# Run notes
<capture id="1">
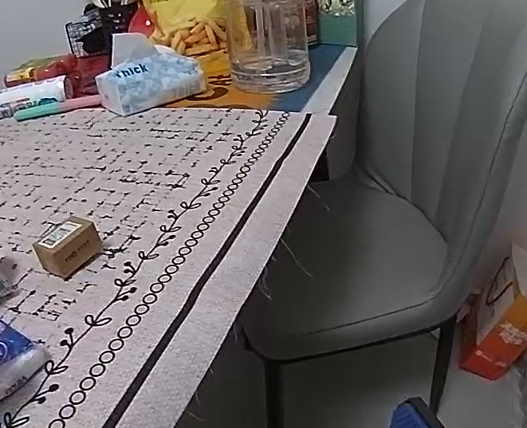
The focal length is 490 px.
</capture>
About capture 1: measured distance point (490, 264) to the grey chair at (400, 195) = 378 mm
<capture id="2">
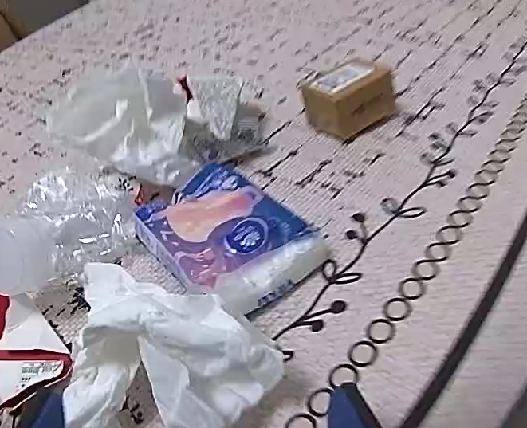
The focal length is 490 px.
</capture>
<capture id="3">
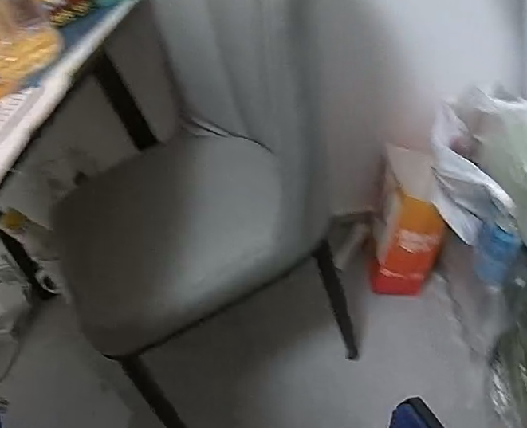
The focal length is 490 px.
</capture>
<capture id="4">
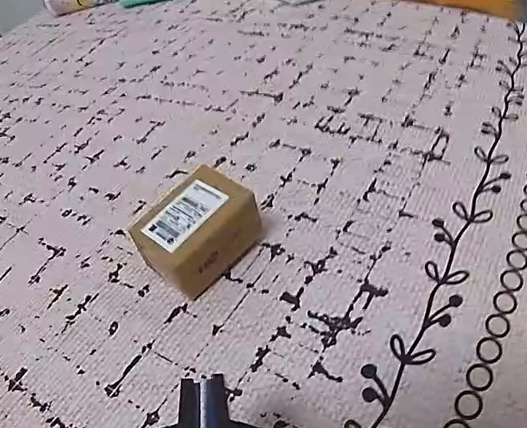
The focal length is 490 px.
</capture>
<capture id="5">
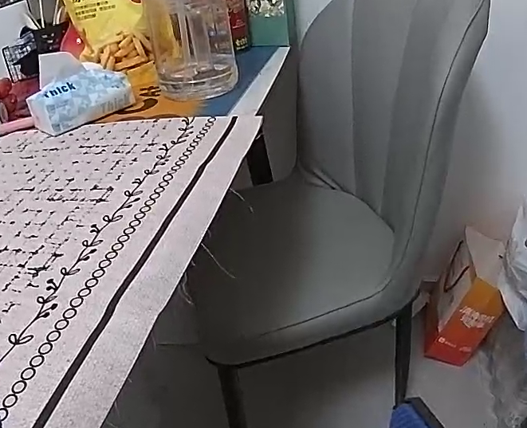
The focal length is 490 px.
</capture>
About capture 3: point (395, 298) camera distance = 1081 mm
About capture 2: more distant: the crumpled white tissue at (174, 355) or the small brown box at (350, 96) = the small brown box
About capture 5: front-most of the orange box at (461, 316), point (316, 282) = point (316, 282)
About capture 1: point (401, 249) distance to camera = 855 mm
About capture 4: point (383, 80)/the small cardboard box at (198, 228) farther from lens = point (383, 80)
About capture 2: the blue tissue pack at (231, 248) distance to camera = 187 mm
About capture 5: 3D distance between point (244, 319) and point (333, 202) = 358 mm
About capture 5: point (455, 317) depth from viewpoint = 1055 mm
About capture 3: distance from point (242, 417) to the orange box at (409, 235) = 498 mm
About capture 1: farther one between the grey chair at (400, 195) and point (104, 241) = the grey chair at (400, 195)
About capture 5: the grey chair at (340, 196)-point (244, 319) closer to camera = point (244, 319)
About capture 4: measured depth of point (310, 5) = 412 mm
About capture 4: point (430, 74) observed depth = 302 mm
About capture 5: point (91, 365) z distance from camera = 284 mm
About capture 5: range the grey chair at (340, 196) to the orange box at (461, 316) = 397 mm
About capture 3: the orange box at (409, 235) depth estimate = 962 mm
